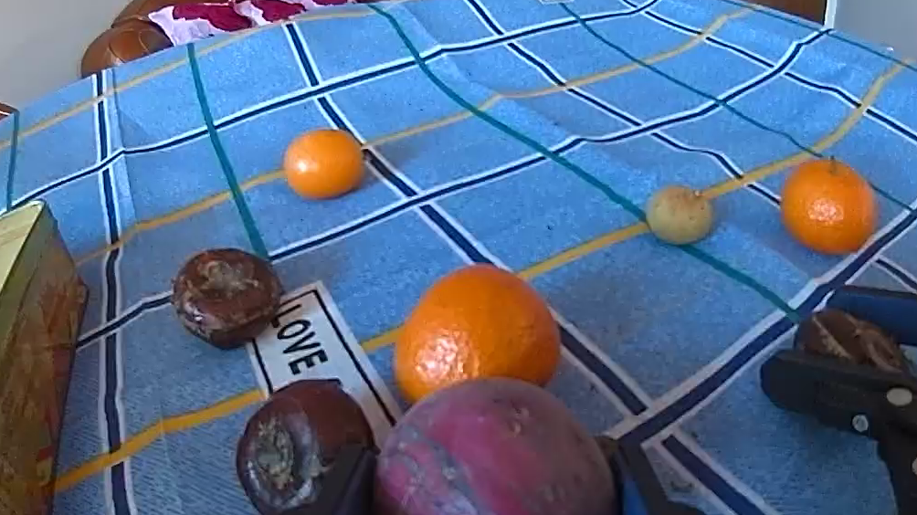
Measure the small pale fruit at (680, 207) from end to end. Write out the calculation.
Real size ≈ 2.4 cm
Edges: (680, 185), (680, 244)
Apparent size = 244 - 185 = 59 px
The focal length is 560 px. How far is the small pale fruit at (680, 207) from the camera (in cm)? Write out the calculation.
Depth = focal length × real size / apparent size = 560 × 2.4 / 59 = 22.8 cm
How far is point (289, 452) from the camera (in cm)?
12.7
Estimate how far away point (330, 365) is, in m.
0.18
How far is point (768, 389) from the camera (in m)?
0.15
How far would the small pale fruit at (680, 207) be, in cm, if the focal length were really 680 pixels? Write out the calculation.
Depth = focal length × real size / apparent size = 680 × 2.4 / 59 = 27.7 cm
